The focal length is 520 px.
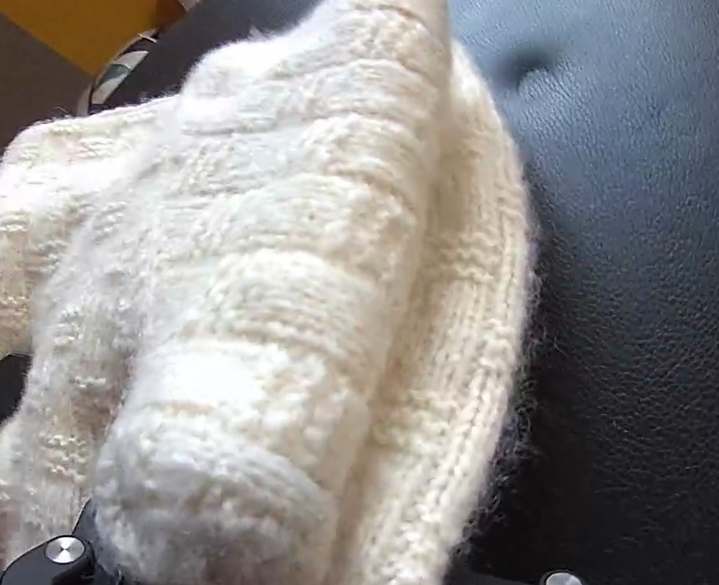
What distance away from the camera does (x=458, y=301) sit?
0.318ft

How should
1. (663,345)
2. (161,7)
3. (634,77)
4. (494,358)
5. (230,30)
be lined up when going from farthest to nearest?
(161,7), (230,30), (634,77), (663,345), (494,358)

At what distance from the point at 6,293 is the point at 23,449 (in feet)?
0.222

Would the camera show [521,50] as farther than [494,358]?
Yes

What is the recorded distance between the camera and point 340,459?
0.071 m

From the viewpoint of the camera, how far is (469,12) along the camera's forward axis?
0.214 m

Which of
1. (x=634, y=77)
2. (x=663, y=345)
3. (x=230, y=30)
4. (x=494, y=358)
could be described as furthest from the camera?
(x=230, y=30)

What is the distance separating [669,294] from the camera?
13.1 cm

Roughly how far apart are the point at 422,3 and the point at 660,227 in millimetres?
94

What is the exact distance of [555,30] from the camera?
18.2 cm

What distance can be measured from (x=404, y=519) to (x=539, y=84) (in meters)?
0.167

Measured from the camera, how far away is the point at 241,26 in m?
0.348

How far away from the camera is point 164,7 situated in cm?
83.7

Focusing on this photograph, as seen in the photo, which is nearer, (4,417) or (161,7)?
(4,417)

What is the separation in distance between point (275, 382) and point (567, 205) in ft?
0.420

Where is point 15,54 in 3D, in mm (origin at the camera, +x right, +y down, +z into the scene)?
(-688, -522, 822)

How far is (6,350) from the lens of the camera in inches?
6.02

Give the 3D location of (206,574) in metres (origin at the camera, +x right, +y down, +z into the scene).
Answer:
(-0.020, 0.040, 0.063)

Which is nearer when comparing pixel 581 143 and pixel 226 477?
pixel 226 477

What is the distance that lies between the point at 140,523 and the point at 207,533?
0.011 meters

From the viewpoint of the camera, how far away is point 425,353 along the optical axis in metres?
0.091

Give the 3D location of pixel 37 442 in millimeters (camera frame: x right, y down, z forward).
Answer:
(-88, 42, 119)

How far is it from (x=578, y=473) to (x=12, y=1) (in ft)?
3.744
